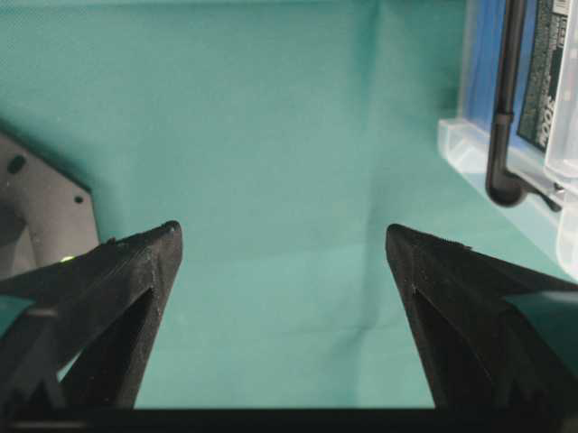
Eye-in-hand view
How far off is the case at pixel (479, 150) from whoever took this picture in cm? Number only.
35.7
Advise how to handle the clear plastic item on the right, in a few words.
Grip gently to avoid cracking it.
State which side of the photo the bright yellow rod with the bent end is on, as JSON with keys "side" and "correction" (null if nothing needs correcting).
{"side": "right", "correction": "The rod with the bent end is black, not bright yellow."}
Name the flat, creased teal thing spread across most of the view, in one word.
Cloth
